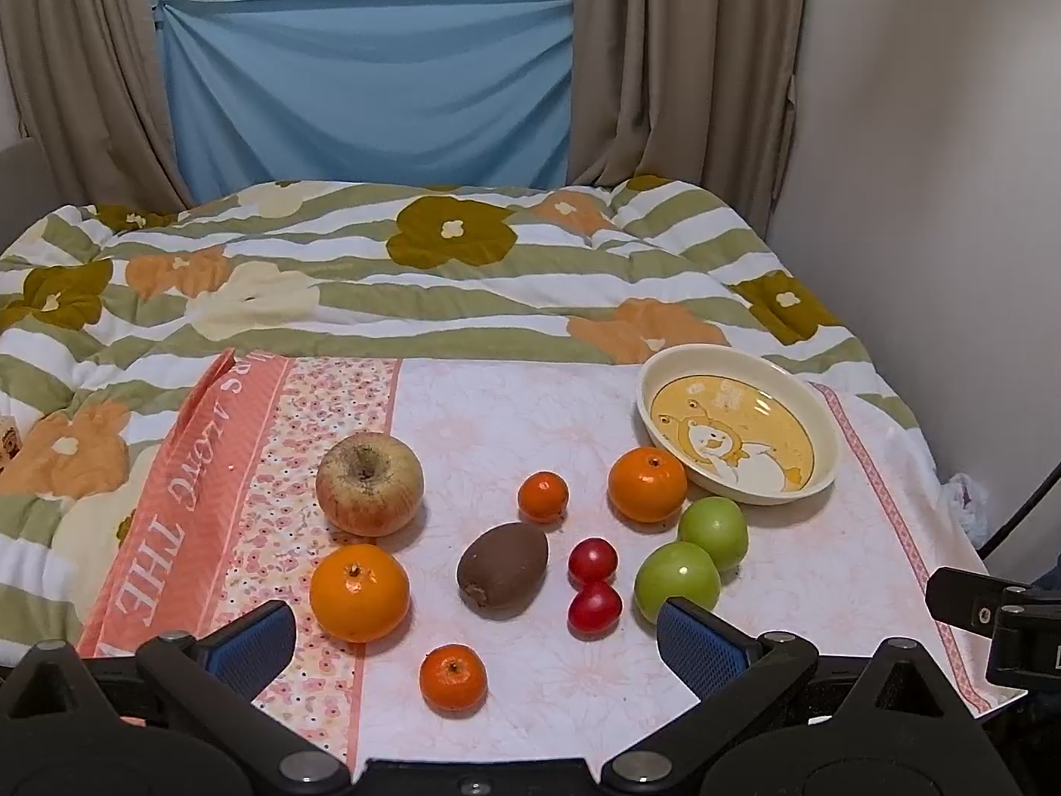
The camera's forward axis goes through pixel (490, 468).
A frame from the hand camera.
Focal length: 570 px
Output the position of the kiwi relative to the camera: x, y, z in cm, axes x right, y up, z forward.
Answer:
(1.5, -5.6, 34.5)
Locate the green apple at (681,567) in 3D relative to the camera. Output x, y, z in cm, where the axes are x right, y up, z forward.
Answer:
(12.7, -5.6, 33.1)
